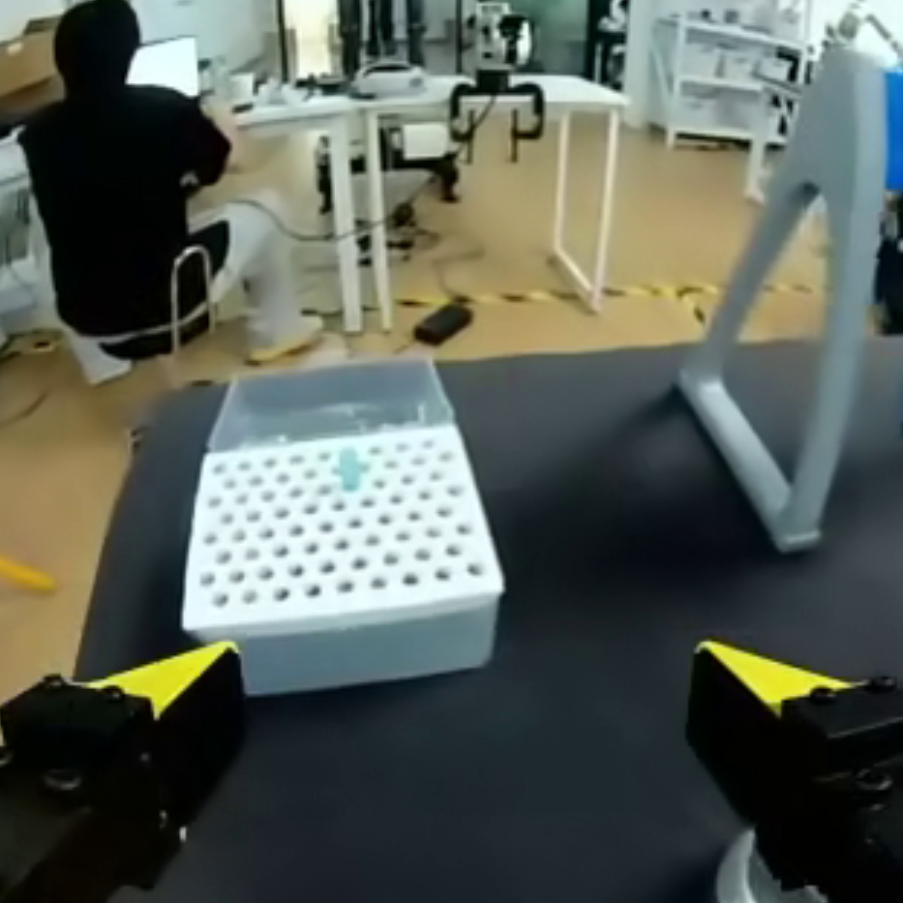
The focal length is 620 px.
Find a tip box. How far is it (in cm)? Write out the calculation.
Position in the image: (344, 547)
Endpoints: (188, 545), (482, 508)
Size in pixels = √((482 - 188)² + (545 - 508)²) = 296 px
Actual size ≈ 13.1 cm
Depth = focal length × actual size / size in pixels = 620 × 13.1 / 296 = 27.4 cm
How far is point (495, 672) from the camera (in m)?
0.275
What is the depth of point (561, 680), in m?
0.272
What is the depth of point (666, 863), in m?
0.200
